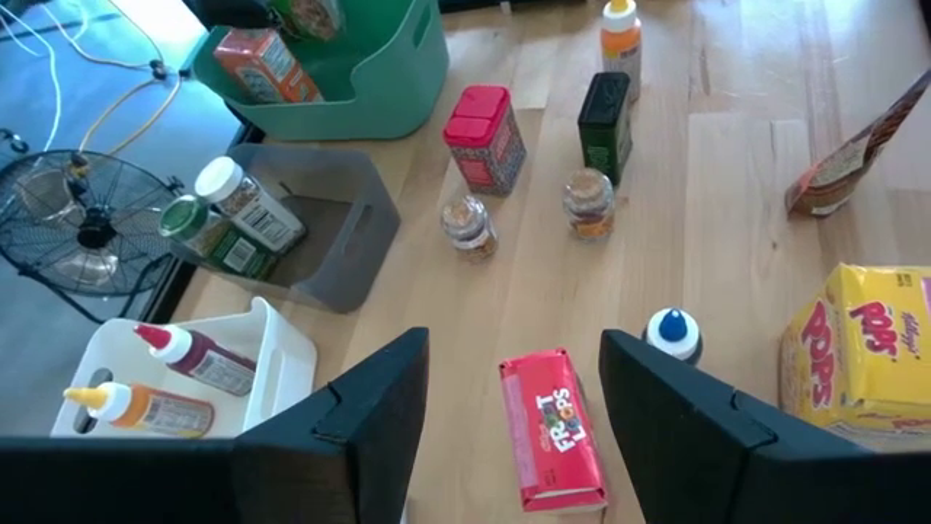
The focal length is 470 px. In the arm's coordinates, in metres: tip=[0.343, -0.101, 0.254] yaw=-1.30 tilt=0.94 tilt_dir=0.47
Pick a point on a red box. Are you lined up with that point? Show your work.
Red box: at (557, 460)
Going straight down, the gripper lands at: (567, 456)
Error right in the picture ≈ -0.004 m
Error up in the picture ≈ -0.002 m
Picture right, in the arm's axes = (cos(yaw), sin(yaw)) = (cos(-1.30), sin(-1.30)) = (0.267, -0.964)
Picture up, in the arm's axes = (-sin(yaw), cos(yaw)) = (0.964, 0.267)
Move = error right × picture right + error up × picture up = -0.004 × (0.267, -0.964) + (-0.002) × (0.964, 0.267) = (-0.003, 0.003) m
New position = tip + move = (0.343, -0.101) + (-0.003, 0.003) = (0.340, -0.098) m
Length of the move = √((-0.003)² + 0.003²) = 0.004 m
Lined up (within 0.02 m)? 0.004 < 0.02, so yes
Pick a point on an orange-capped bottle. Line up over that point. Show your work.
Orange-capped bottle: at (621, 51)
Going straight down, the gripper lands at: (567, 456)
Error right in the picture ≈ 0.081 m
Error up in the picture ≈ 0.345 m
Picture right, in the arm's axes = (cos(yaw), sin(yaw)) = (cos(-1.30), sin(-1.30)) = (0.267, -0.964)
Picture up, in the arm's axes = (-sin(yaw), cos(yaw)) = (0.964, 0.267)
Move = error right × picture right + error up × picture up = 0.081 × (0.267, -0.964) + 0.345 × (0.964, 0.267) = (0.354, 0.014) m
New position = tip + move = (0.343, -0.101) + (0.354, 0.014) = (0.697, -0.087) m
Length of the move = √(0.354² + 0.014²) = 0.354 m
Lined up before the move (within 0.02 m)? 0.354 ≥ 0.02, so no
